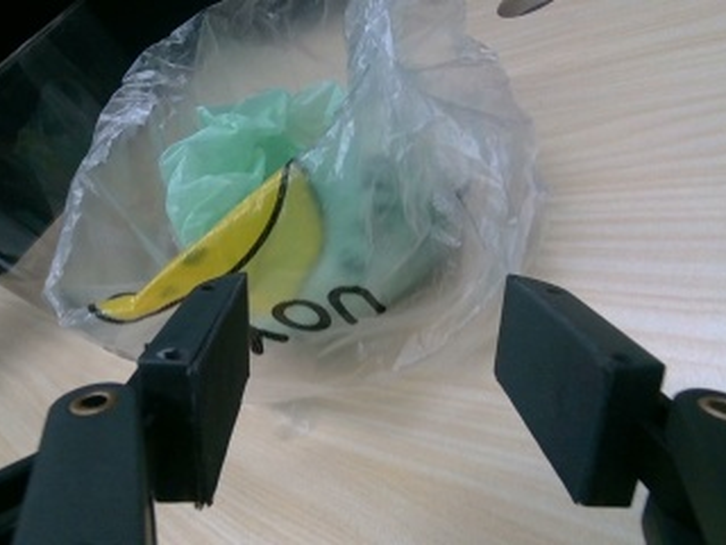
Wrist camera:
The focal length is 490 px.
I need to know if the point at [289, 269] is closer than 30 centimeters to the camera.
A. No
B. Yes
B. Yes
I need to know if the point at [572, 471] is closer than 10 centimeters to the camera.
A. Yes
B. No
A. Yes
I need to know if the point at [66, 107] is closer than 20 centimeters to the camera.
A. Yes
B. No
B. No
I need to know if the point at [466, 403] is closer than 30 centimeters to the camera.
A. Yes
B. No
A. Yes
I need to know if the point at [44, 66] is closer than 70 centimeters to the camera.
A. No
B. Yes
B. Yes
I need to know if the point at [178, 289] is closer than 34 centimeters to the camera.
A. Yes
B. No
A. Yes
